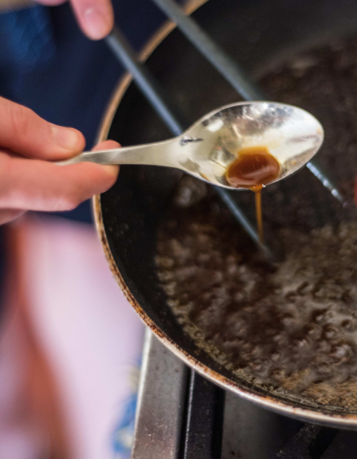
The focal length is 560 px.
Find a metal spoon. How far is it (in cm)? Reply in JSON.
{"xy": [227, 142], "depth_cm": 23.8}
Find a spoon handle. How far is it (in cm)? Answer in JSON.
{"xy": [128, 155], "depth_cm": 21.3}
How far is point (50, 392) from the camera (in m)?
0.32
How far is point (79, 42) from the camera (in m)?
0.33
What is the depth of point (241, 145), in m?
0.24
